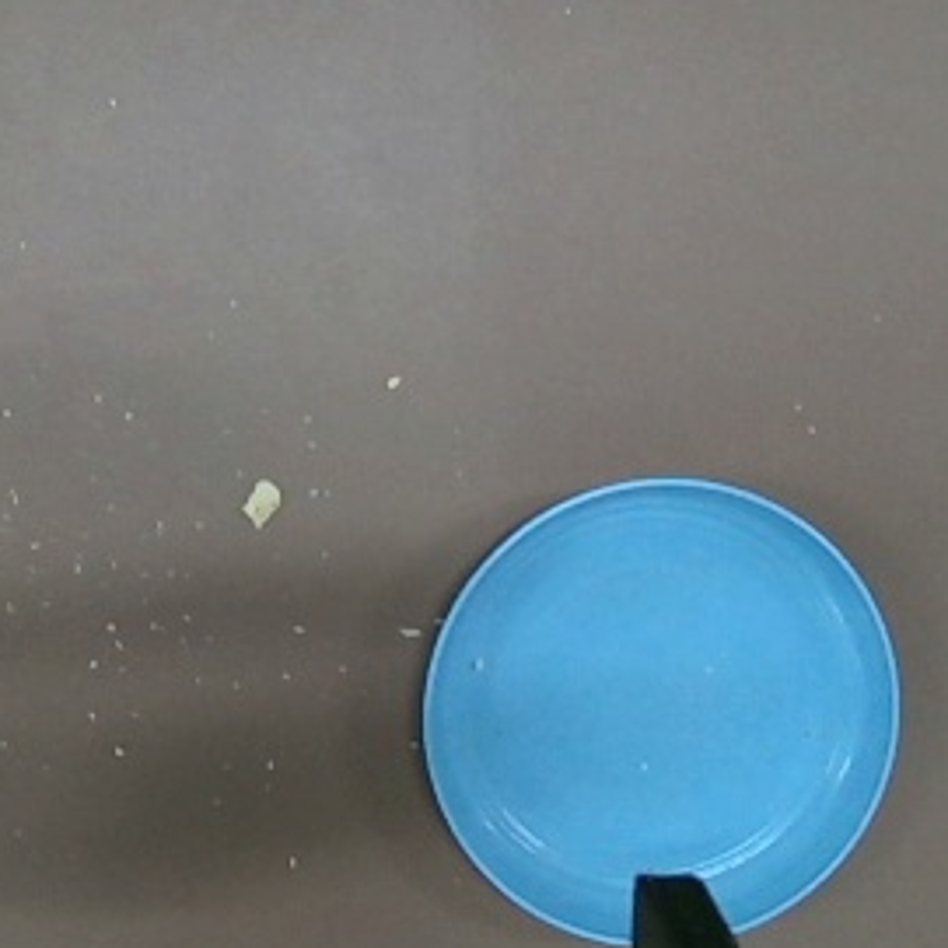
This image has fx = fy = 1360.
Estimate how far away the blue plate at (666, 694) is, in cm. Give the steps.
True size ~ 19.8 cm
Edges: (424, 736), (896, 681)
Size in pixels = sqrt((896 - 424)**2 + (736 - 681)**2) = 475 px
Depth = focal length * true size / size in pixels = 1360 * 19.8 / 475 = 56.7 cm
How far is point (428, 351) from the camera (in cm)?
57.2
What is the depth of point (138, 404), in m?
0.572
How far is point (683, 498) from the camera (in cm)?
56.3
